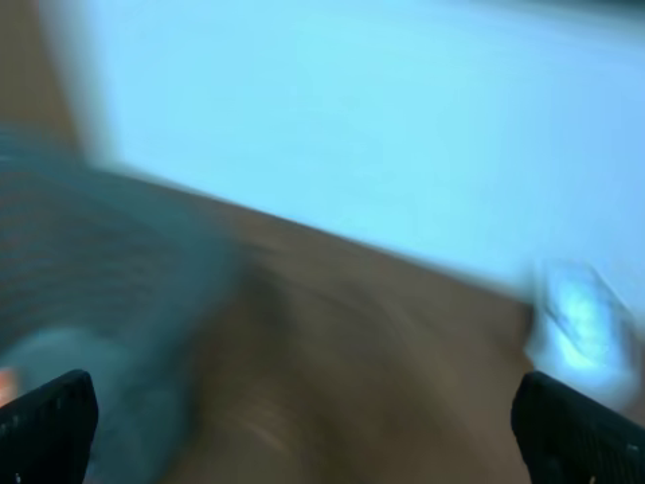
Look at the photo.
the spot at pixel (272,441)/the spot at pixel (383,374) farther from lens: The spot at pixel (383,374)
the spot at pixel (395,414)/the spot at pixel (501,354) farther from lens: The spot at pixel (501,354)
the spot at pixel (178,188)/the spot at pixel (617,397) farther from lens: The spot at pixel (178,188)
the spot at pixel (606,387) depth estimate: 54.0 cm
